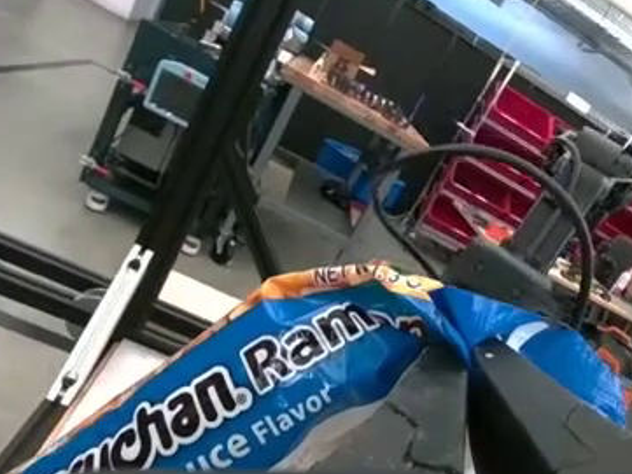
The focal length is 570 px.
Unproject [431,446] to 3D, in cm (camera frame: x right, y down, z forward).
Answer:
(1.3, 2.3, 6.0)

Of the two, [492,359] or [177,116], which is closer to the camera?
[492,359]

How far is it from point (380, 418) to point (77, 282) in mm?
618

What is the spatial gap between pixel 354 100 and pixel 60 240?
4.396 feet

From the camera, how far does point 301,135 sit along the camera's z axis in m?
3.684

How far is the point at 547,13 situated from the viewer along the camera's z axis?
181.29 inches

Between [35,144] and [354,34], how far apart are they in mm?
2452

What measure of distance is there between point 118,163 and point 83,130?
786mm

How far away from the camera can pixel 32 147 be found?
9.544 ft

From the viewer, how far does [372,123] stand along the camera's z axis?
259.0 cm

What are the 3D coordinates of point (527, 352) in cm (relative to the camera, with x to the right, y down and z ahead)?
(3.7, 2.0, 9.5)

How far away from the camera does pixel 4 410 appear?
4.963 feet

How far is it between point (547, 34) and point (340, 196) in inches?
100.64

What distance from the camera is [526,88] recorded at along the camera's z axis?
169.09 inches

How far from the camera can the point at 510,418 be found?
0.069 meters

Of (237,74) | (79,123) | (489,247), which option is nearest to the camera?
(489,247)

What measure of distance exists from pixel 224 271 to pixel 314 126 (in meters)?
1.331

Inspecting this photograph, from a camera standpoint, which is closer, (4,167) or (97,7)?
(4,167)

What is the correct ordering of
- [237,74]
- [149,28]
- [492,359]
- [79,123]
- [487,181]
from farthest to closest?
[487,181] → [79,123] → [149,28] → [237,74] → [492,359]

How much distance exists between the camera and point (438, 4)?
462.7 centimetres

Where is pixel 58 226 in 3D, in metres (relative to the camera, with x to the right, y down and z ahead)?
(-0.990, -0.038, 2.392)

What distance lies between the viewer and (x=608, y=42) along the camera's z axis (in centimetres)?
451.3
